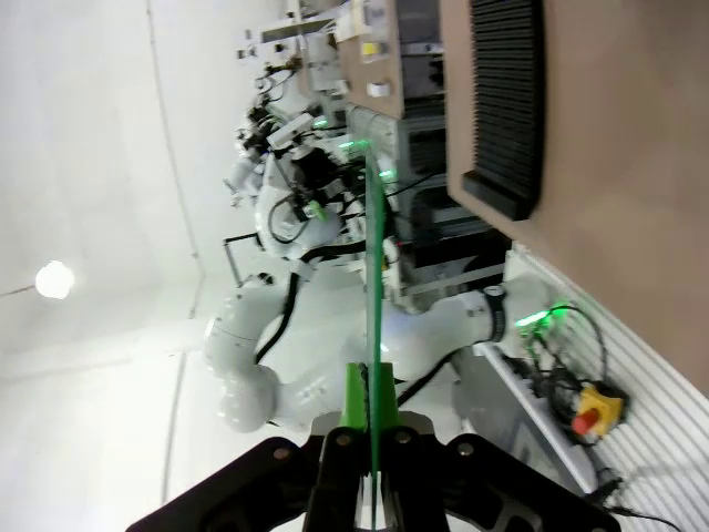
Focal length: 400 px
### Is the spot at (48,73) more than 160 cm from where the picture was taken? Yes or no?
Yes.

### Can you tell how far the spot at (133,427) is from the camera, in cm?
298.6

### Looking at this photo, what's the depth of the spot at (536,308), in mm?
788

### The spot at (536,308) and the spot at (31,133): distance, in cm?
552.0

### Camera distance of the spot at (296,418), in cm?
76.7

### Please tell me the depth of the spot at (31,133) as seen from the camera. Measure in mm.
3534

